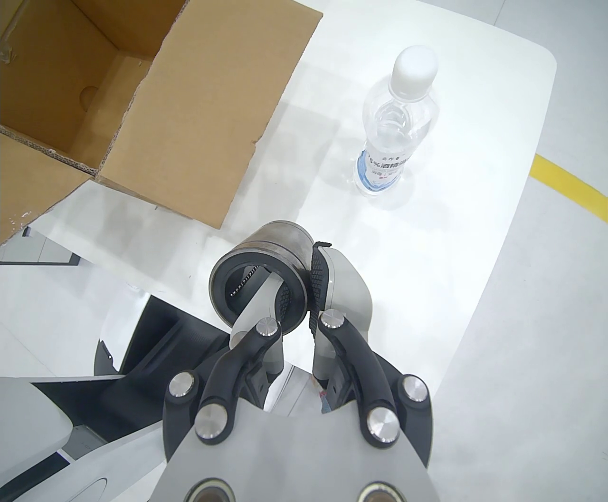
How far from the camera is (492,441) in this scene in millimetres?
794

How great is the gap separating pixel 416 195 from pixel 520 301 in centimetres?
90.9

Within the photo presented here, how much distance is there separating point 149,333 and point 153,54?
666 millimetres

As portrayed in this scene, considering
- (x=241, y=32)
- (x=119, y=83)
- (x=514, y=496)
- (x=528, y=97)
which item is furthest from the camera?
(x=514, y=496)

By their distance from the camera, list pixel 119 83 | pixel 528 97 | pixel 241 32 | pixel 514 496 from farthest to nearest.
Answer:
pixel 514 496 → pixel 119 83 → pixel 528 97 → pixel 241 32

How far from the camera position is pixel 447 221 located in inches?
12.29

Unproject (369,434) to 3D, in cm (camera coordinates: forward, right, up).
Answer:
(5.6, 1.8, -4.3)

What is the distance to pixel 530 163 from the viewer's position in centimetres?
30.0

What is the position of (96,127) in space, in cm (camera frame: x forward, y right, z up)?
(39.5, -37.1, 24.2)

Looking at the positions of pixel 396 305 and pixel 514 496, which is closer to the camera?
pixel 396 305

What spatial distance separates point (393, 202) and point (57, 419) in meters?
0.542

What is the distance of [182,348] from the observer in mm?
645

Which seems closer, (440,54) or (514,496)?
(440,54)

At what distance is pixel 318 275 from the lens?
113 mm

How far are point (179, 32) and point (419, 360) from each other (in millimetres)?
469

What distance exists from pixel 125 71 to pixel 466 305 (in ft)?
2.282

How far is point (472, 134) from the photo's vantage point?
12.21 inches

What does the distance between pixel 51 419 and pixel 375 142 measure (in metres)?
0.508

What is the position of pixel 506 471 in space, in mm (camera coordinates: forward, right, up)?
(774, 780, -786)

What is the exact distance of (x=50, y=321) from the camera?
103.7 cm

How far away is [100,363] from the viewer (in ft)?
2.218

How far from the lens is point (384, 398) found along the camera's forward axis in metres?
0.063

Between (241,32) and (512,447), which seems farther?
(512,447)
